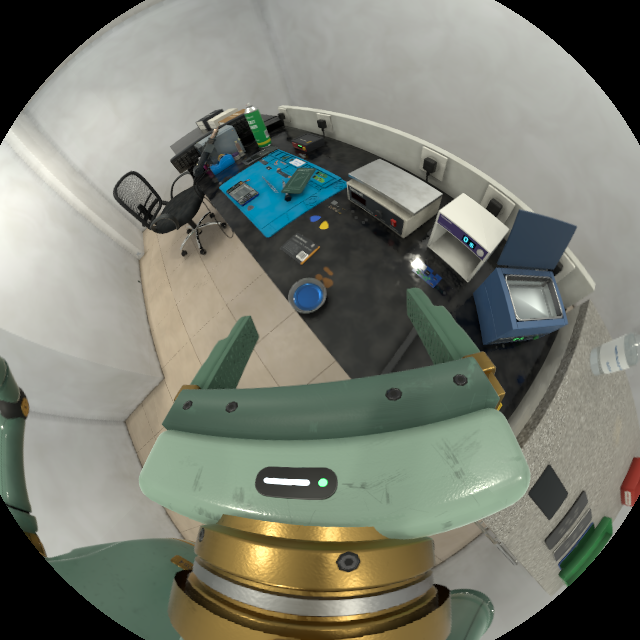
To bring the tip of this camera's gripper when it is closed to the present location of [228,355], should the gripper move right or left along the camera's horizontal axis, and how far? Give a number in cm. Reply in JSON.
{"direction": "left", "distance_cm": 5.8}

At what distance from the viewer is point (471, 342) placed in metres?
0.08

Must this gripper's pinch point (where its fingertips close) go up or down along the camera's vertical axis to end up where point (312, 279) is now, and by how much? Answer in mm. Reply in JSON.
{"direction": "up", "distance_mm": 82}

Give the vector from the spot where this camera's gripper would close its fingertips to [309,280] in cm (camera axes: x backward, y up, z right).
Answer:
(-31.2, 8.0, -2.8)

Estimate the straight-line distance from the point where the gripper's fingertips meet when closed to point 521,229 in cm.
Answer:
35.0

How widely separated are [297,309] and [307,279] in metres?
0.07

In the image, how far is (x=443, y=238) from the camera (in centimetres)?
45.2

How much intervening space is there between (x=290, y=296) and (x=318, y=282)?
66mm

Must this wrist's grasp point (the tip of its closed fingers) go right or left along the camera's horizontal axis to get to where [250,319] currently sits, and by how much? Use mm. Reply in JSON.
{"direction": "left", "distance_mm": 56}

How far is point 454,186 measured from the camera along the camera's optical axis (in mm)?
460

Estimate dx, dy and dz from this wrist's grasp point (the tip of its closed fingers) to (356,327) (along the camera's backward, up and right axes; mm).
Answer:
(-277, -19, 66)

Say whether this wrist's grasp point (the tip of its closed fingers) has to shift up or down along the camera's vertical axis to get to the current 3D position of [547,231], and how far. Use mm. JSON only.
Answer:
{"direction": "up", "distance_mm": 146}

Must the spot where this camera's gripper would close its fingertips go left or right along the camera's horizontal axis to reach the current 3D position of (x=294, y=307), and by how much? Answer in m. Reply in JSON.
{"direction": "left", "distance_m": 0.058}

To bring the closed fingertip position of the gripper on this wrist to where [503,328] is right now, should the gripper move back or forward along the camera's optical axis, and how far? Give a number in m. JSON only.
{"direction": "forward", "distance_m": 0.136}

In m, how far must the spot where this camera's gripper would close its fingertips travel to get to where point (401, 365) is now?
0.29

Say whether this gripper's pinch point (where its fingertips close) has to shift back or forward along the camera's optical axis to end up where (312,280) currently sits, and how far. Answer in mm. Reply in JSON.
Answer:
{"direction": "forward", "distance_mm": 310}

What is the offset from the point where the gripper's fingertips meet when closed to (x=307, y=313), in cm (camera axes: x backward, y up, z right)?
(-30.6, 1.0, -3.2)

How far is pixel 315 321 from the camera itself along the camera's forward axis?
0.45 m

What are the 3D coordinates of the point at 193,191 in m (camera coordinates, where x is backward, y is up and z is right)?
(-1.393, 1.065, -1.048)
